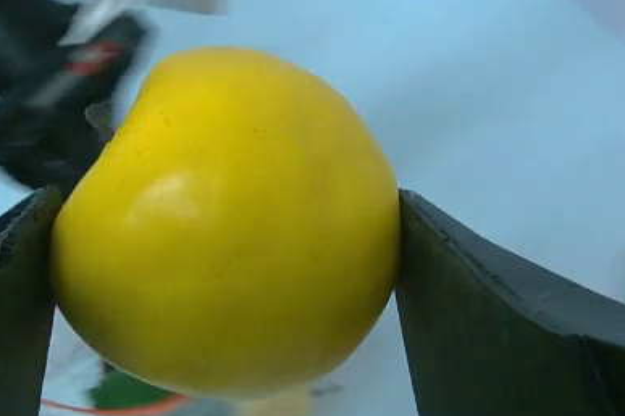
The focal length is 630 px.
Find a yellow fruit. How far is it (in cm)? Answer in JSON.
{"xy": [225, 244], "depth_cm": 11.1}
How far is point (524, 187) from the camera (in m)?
0.548
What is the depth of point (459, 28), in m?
0.641
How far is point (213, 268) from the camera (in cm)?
11.1
